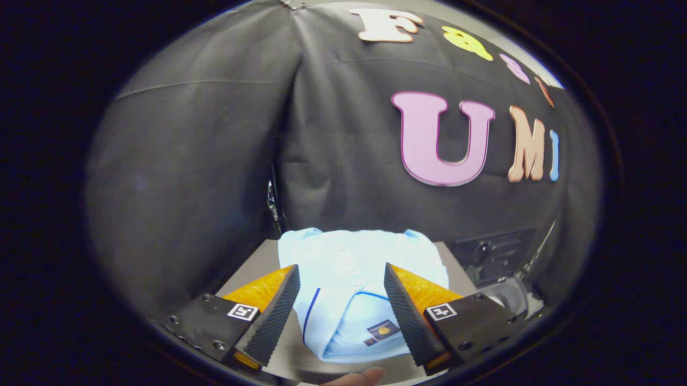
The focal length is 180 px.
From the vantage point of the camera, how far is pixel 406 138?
1.426ft

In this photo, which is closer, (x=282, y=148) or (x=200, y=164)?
(x=200, y=164)

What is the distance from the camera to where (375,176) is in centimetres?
48.9

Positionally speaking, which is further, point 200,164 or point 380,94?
point 380,94

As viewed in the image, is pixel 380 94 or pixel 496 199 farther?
pixel 496 199

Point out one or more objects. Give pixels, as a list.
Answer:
- grey table [253,268]
- folded pale-blue shirt [354,268]
- dark appliance [496,257]

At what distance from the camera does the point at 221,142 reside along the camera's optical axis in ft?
0.789

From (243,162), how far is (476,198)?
2.132 ft

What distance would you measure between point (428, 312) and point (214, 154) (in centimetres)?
35.7

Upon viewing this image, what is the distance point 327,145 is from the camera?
45.2 cm

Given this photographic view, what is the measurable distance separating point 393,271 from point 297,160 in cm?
41.4

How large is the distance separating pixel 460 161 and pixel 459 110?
177 mm

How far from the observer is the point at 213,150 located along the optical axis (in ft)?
0.751

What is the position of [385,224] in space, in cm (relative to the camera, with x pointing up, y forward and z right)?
(-9.1, 54.6, 12.0)

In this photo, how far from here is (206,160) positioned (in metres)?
0.219

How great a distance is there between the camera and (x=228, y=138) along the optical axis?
0.826ft

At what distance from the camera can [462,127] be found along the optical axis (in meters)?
0.385

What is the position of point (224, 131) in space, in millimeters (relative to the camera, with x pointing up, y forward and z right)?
(143, 238, -222)
